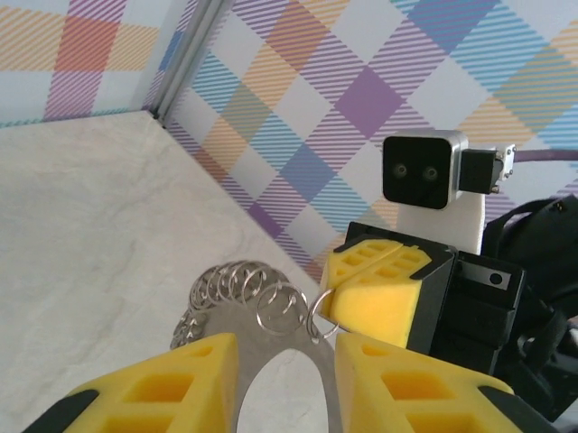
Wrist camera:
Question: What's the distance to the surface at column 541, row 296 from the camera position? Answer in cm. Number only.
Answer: 23.3

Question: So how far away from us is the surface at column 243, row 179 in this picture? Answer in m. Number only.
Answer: 0.773

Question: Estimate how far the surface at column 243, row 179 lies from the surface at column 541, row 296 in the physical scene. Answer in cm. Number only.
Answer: 61.4

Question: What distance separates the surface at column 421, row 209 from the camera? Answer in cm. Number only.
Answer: 21.1

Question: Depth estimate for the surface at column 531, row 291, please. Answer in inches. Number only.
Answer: 9.1

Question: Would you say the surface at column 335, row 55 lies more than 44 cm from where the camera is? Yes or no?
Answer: Yes

